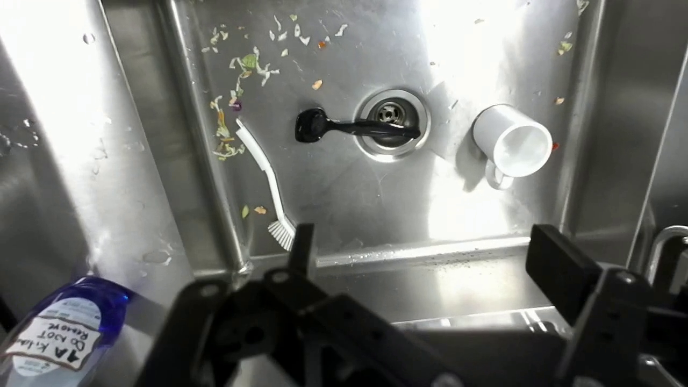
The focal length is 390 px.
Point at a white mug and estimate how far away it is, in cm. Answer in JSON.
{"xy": [512, 137], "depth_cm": 60.5}
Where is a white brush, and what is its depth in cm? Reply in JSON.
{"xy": [280, 229], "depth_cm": 72.9}
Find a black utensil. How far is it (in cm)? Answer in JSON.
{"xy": [314, 124], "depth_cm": 62.3}
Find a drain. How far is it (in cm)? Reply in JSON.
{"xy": [395, 106], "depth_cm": 63.7}
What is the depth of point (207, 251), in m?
0.703
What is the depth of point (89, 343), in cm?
46.7
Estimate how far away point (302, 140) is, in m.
0.635
